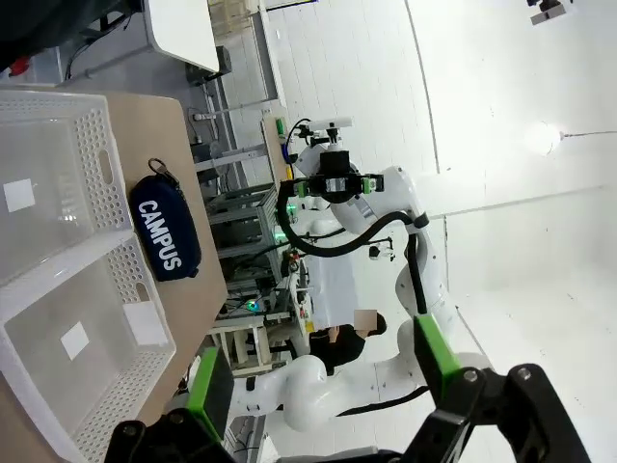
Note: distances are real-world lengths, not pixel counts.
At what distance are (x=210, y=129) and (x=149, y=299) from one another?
3.041 metres

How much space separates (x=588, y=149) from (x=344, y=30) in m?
3.098

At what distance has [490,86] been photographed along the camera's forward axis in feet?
9.774

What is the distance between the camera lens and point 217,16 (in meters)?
2.798

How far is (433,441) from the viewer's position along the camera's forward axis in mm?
74

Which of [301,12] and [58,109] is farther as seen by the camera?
[301,12]

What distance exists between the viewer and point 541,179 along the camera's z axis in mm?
3237

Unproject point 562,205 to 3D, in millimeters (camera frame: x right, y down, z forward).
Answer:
(3075, -391, 3306)

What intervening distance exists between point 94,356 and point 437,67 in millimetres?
3573

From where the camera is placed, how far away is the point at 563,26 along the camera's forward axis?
257.1 cm

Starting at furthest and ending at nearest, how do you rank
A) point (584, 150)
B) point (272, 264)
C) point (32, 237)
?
point (584, 150) > point (272, 264) > point (32, 237)

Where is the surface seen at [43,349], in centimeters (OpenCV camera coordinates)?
(-33.0, 14.1, 34.6)

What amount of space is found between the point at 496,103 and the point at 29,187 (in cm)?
381.3

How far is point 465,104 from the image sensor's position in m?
3.090

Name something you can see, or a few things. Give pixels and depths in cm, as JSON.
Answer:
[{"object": "pouch", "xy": [166, 231], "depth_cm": 59.5}, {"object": "basket", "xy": [96, 154], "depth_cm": 44.0}]

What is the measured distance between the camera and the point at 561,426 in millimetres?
64

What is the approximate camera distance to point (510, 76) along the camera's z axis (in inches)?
114.38

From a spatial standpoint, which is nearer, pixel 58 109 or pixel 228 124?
pixel 58 109
